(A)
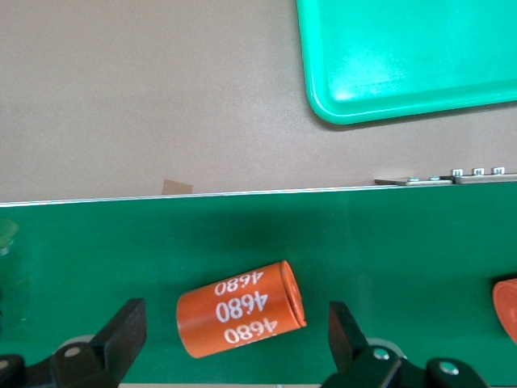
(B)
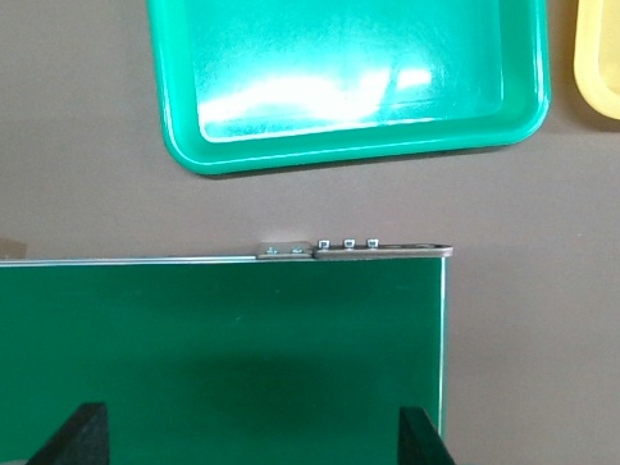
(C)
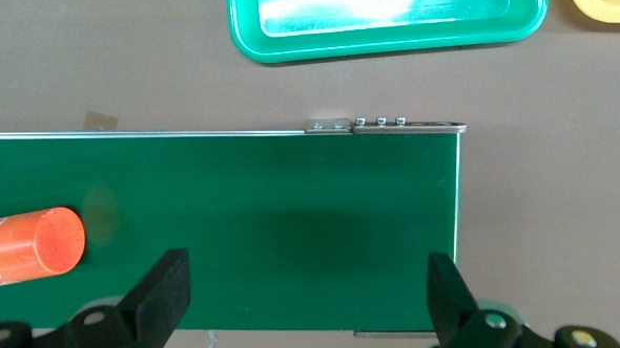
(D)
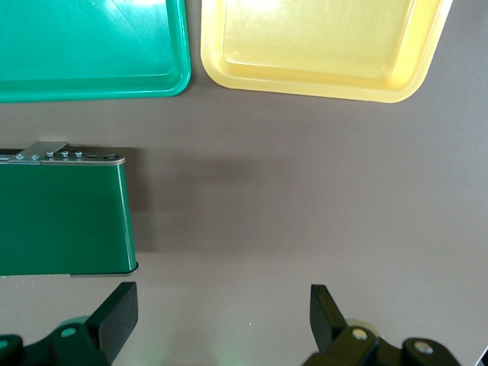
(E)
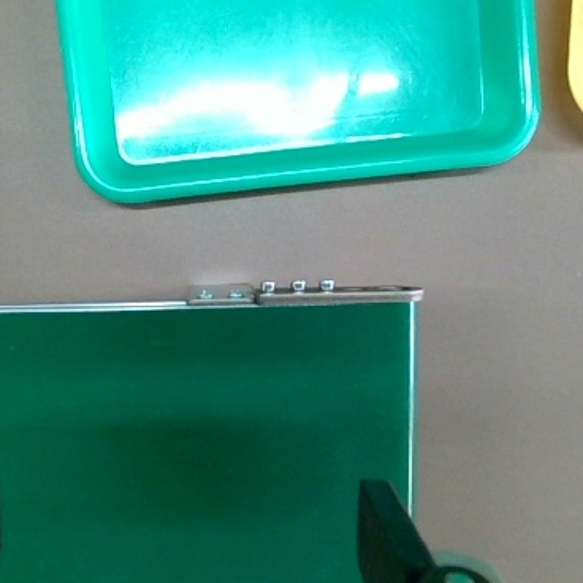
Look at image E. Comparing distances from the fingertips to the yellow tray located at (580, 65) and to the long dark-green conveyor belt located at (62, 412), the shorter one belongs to the long dark-green conveyor belt.
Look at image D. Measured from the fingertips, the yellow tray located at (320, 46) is 12 inches away.
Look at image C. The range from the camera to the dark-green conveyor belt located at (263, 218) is 12 inches.
